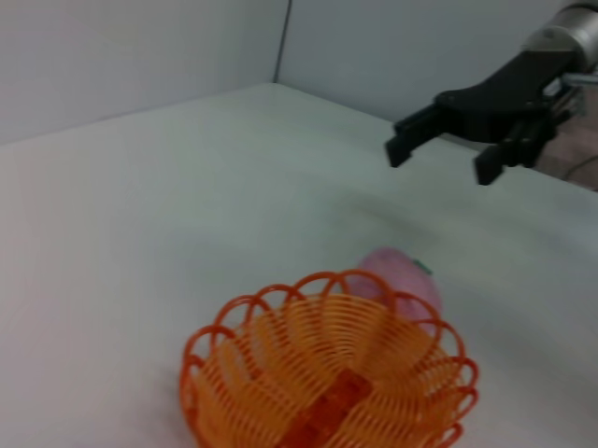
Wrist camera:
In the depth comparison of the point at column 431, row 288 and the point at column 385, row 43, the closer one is the point at column 431, row 288.
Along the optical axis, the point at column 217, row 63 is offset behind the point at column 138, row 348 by 39.9 cm.
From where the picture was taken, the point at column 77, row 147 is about 50.5 cm away.
